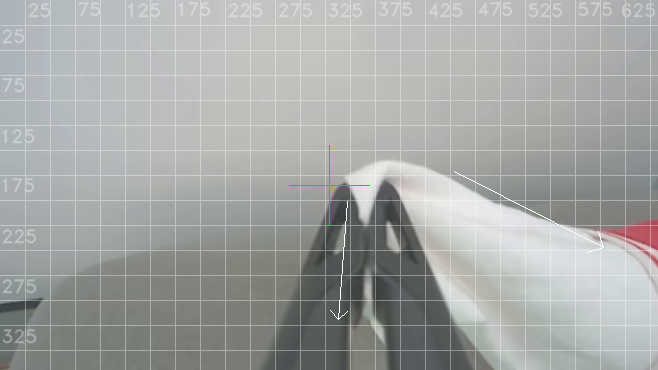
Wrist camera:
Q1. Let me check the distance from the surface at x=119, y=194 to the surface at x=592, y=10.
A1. 0.692 m

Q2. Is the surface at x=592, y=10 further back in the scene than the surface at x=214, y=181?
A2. no

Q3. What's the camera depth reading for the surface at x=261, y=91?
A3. 0.557 m

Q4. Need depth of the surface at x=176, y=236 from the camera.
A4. 0.774 m

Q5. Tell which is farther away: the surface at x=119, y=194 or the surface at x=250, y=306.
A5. the surface at x=119, y=194

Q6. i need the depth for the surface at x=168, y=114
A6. 0.575 m

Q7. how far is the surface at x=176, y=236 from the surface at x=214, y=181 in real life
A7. 0.157 m

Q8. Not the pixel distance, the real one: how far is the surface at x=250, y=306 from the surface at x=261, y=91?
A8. 0.254 m

